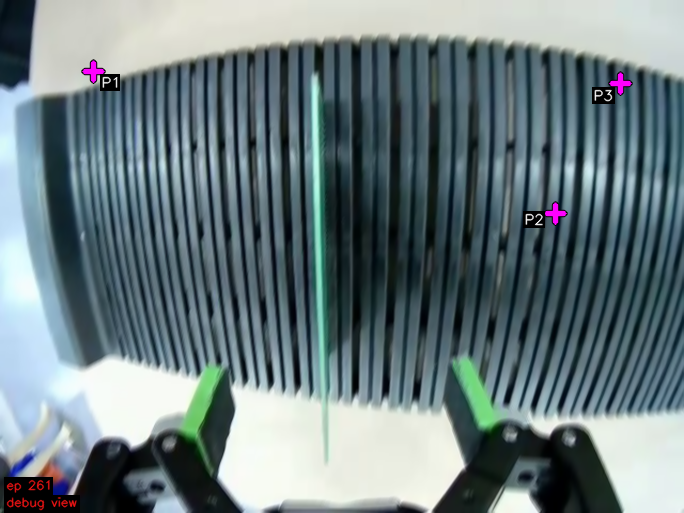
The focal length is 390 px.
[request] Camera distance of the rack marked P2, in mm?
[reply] 149
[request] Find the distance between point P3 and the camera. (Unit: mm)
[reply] 122
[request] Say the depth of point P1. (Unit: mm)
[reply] 194
